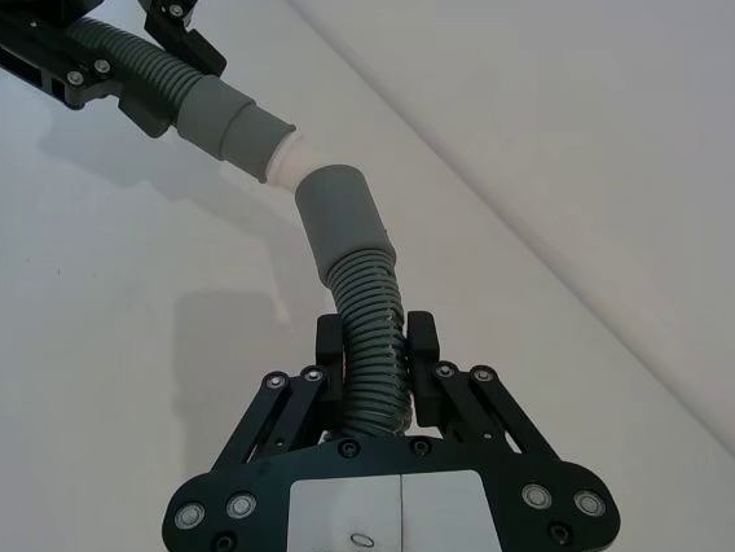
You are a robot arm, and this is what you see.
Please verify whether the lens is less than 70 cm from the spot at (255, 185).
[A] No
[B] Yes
[B]
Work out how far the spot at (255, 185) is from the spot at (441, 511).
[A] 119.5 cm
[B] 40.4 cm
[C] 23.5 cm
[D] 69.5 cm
[C]
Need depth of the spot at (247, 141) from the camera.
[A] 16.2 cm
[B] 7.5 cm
[A]
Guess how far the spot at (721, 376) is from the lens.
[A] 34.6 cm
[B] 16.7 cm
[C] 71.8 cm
[A]
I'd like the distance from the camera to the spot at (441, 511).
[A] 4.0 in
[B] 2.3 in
[A]
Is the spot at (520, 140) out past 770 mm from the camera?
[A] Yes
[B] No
[B]
